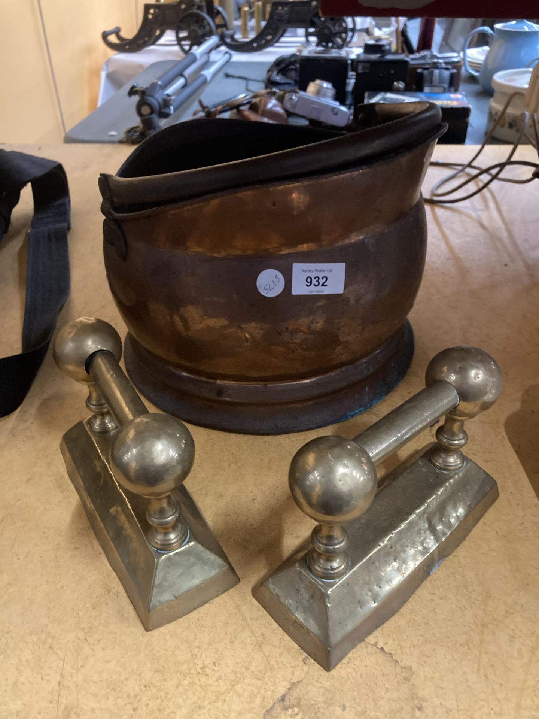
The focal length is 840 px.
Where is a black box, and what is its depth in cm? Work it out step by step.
Location: (445, 103)
Edges: (368, 92), (467, 121)
Apparent span = √((467 - 368)² + (121 - 92)²) = 103 px
Real span ≈ 19.1 cm
Distance from the camera = focal length × real span / apparent span = 840 × 19.1 / 103 = 155.8 cm
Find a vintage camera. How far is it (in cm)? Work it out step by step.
Location: (317, 104)
Edges: (283, 93), (351, 116)
Apparent span = √((351 - 283)² + (116 - 93)²) = 72 px
Real span ≈ 11.6 cm
Distance from the camera = focal length × real span / apparent span = 840 × 11.6 / 72 = 135.3 cm
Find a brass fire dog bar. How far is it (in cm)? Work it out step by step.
Location: (384, 522)
Edges: (297, 643), (487, 355)
Apparent span = √((487 - 297)² + (643 - 355)²) = 345 px
Real span ≈ 29.8 cm
Distance from the camera = focal length × real span / apparent span = 840 × 29.8 / 345 = 72.6 cm
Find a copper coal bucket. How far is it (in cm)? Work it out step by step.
Location: (269, 267)
Edges: (131, 376), (442, 126)
Apparent span = √((442 - 131)² + (376 - 126)²) = 399 px
Real span ≈ 37.4 cm
Distance from the camera = focal length × real span / apparent span = 840 × 37.4 / 399 = 78.7 cm
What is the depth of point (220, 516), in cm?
79.9
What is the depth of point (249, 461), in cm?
84.3
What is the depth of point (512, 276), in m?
1.077
